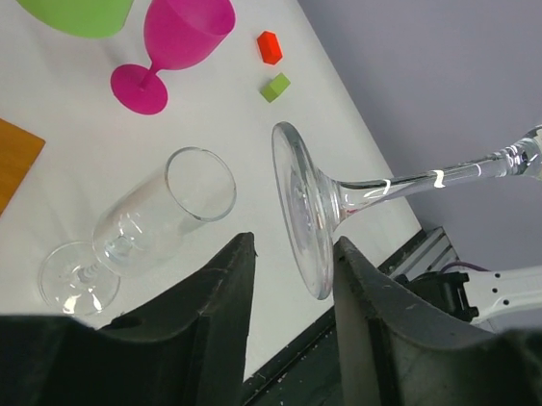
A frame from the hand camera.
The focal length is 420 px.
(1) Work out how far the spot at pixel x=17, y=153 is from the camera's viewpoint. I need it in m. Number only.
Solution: 0.403
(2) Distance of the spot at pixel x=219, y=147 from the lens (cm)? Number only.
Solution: 58.8
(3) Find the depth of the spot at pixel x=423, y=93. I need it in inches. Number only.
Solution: 32.2
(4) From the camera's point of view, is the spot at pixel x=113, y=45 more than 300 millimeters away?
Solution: Yes.
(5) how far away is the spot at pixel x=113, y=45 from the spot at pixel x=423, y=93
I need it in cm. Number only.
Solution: 58.3
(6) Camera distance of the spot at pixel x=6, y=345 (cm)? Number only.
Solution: 3.4
